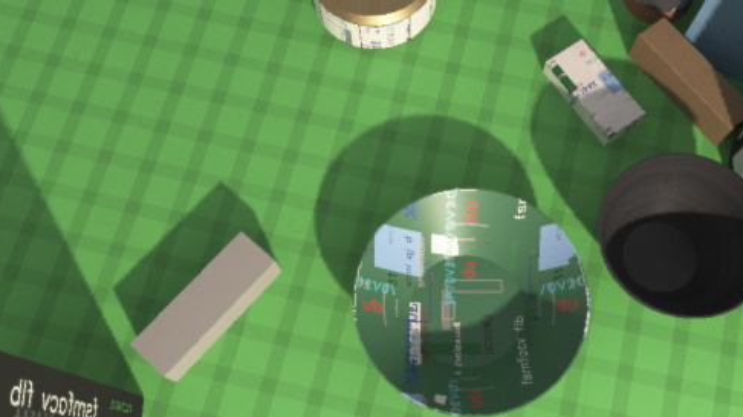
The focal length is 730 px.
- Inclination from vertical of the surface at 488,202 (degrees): 44
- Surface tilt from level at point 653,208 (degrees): 54
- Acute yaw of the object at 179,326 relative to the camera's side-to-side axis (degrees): 48
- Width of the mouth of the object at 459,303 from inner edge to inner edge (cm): 13
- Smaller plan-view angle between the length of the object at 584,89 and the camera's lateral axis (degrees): 56
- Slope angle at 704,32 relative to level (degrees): 90
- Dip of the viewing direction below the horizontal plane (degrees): 69
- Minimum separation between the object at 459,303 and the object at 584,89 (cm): 8
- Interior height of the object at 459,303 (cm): 3
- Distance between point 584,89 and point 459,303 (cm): 16
